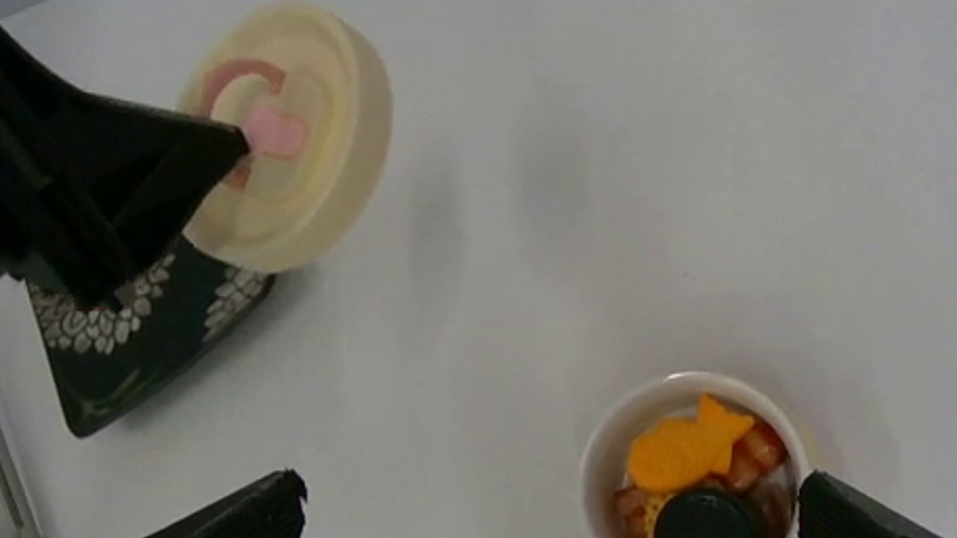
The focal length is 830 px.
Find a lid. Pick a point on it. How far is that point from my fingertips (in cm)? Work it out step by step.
Where the fingertips would meet: at (542, 480), depth ≈ 14.9 cm
Lid: at (295, 78), depth ≈ 34.4 cm
Forward = object depth - fingertip depth = 34.4 - 14.9 = 19.5 cm
Right of the fingertips ≈ -10.9 cm
Down from the fingertips ≈ -14.2 cm
Distance = √(forward² + right² + down²) = √(19.5² + (-10.9)² + (-14.2)²) = 26.5 cm
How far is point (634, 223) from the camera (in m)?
0.485
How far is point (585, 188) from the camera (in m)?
0.503
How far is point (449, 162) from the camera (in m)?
0.544
